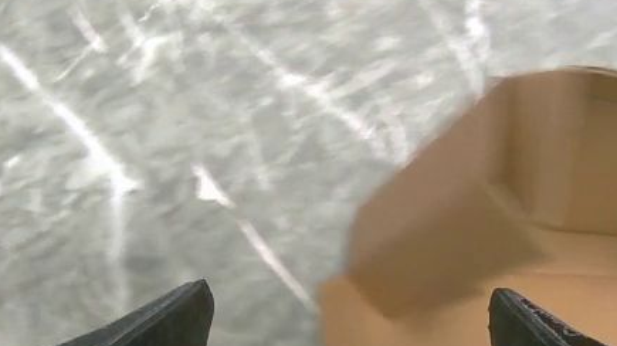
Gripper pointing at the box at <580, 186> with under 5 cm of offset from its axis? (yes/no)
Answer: No
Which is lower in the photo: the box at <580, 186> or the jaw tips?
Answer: The jaw tips
